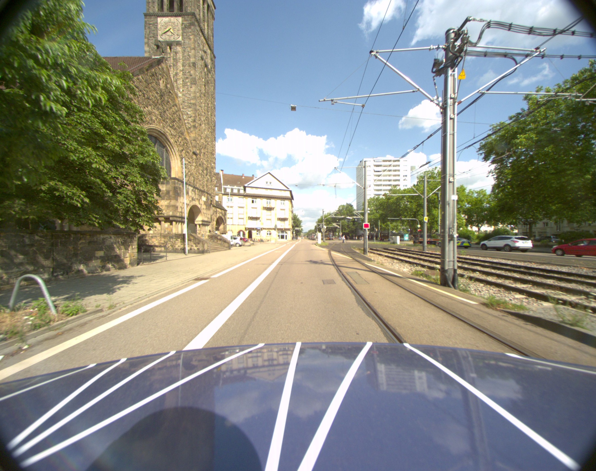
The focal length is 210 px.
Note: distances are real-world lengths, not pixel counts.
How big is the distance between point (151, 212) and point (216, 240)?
14.5m

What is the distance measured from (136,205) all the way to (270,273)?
298 inches

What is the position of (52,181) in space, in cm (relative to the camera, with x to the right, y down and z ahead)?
(-717, -164, 609)

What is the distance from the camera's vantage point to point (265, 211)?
7211cm

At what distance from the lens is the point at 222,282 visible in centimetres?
785

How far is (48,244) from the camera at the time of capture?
274 inches

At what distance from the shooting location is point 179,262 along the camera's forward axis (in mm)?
13554

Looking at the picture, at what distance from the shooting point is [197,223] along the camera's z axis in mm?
23924

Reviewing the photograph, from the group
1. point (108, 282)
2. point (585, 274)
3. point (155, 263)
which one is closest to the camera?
point (108, 282)

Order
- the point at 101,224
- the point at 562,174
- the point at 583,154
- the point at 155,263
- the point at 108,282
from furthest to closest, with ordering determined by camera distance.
the point at 562,174 > the point at 583,154 > the point at 155,263 > the point at 101,224 > the point at 108,282

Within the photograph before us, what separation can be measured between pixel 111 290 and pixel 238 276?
4.09 metres

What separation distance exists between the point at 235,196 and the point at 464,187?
232ft

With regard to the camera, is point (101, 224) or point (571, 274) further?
point (571, 274)

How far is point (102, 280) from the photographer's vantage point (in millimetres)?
7856

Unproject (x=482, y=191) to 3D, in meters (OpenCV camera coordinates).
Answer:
(62.35, -15.80, 71.09)

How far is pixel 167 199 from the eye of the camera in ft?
61.2

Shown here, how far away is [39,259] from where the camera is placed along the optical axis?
671cm

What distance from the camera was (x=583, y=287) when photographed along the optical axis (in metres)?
6.90

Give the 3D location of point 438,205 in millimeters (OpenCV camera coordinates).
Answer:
(4291, -982, 6437)

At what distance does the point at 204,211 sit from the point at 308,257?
1524 cm

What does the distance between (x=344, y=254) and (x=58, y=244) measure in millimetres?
15850

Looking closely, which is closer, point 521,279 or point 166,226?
point 521,279
